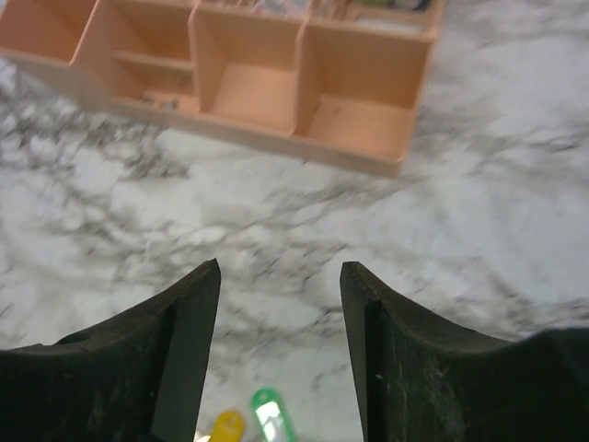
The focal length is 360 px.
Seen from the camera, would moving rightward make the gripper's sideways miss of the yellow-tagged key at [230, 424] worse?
Yes.
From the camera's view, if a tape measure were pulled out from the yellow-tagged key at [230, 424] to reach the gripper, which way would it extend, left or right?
Right.
